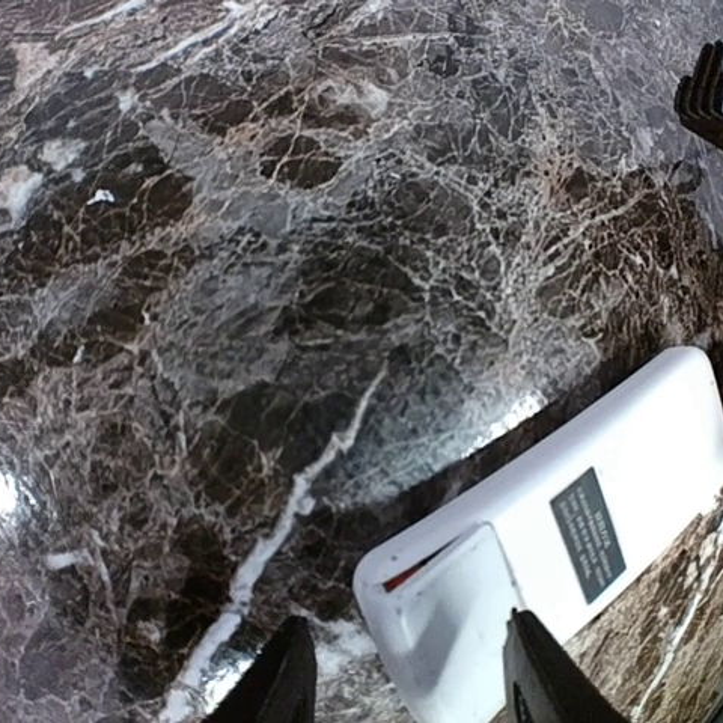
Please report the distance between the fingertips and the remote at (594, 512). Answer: 0.062 m, roughly.
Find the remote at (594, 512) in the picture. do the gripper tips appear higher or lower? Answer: In the picture, the gripper tips appear lower than the remote at (594, 512).
